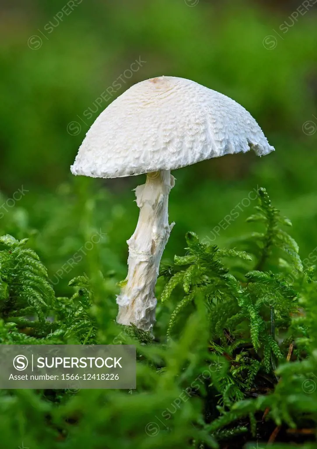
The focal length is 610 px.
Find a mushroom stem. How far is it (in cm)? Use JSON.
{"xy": [146, 252], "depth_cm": 13.1}
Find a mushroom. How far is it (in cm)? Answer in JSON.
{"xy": [156, 151], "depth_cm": 11.3}
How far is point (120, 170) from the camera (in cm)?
11.4
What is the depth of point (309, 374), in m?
0.105
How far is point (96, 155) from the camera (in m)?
0.118
